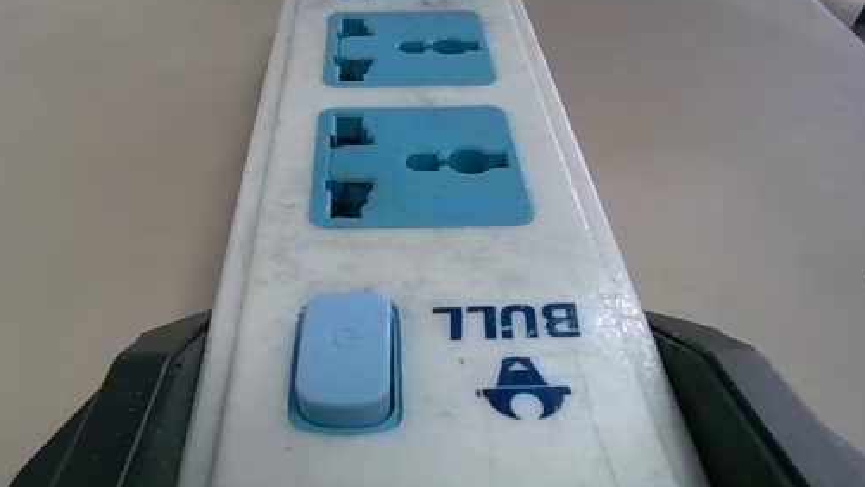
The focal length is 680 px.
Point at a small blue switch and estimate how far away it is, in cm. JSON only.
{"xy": [344, 385], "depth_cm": 7.6}
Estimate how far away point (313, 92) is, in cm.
13.1
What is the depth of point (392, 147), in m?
0.116
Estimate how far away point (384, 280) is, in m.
0.092
